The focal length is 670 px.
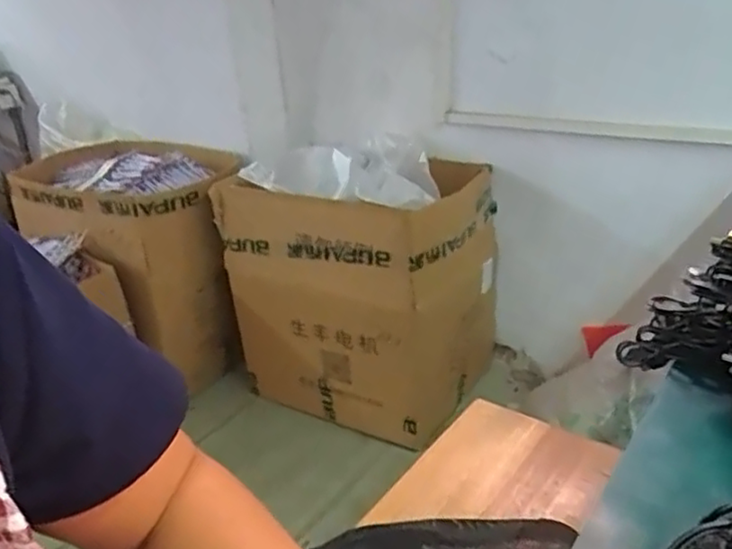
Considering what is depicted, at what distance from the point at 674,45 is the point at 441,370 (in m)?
0.811

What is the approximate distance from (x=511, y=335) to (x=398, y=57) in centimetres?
75.5

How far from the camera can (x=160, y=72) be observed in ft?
6.511

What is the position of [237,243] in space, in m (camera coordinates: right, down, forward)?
(-0.302, -0.073, 1.572)

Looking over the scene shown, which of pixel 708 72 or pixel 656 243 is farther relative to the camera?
pixel 656 243

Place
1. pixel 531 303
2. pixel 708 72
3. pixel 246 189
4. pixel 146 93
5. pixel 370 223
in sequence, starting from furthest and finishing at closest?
pixel 146 93, pixel 531 303, pixel 246 189, pixel 370 223, pixel 708 72

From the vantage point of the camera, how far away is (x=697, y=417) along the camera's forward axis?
526 mm

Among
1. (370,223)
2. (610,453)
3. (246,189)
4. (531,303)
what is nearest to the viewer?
(610,453)

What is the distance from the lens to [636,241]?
1459 millimetres

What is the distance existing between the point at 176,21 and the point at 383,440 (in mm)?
1282

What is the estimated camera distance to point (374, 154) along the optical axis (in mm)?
1618

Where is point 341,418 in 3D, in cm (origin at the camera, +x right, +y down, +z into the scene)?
(-5.9, 34.4, 159.9)

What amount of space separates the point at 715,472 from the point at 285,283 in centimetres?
114.8

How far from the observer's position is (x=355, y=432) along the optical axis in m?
1.579

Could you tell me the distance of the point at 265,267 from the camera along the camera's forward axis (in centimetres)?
154.5

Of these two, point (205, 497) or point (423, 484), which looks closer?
point (205, 497)

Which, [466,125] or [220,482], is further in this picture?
[466,125]

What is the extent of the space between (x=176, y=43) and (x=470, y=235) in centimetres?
105.9

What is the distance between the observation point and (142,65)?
2.008 metres

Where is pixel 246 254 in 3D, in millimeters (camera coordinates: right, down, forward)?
(-280, -48, 1568)

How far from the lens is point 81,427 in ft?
0.895

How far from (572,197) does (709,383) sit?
38.75 inches

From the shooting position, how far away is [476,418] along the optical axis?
0.859m
